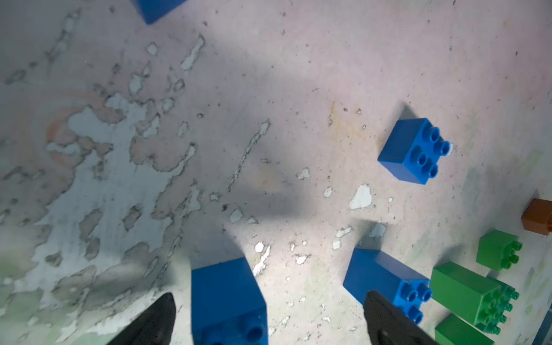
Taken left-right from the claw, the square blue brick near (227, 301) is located 0.019 m left.
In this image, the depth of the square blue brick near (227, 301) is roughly 0.088 m.
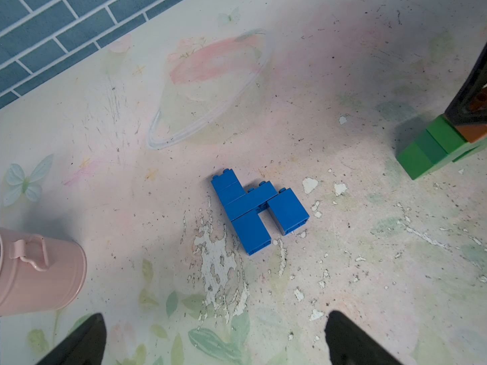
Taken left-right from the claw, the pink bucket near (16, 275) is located 0.210 m left.
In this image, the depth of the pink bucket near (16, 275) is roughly 0.237 m.
